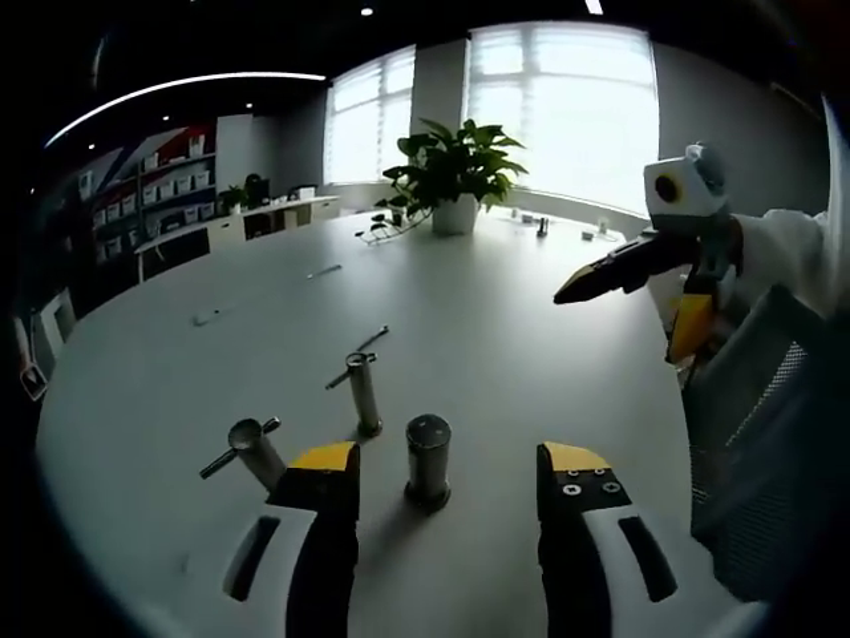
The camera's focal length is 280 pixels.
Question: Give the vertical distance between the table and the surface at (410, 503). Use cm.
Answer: 0.0 centimeters

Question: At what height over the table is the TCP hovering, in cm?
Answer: 5.5 centimeters

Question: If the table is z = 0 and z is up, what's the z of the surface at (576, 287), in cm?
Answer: 8.4 centimeters

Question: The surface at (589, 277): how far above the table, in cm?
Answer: 9.5 centimeters

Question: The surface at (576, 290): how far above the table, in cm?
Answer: 8.1 centimeters

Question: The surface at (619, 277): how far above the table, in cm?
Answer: 10.2 centimeters

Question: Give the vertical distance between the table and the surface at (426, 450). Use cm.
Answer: 6.2 centimeters

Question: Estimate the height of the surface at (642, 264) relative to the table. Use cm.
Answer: 11.9 centimeters

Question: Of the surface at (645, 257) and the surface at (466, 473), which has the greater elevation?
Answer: The surface at (645, 257)

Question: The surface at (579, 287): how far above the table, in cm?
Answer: 8.5 centimeters

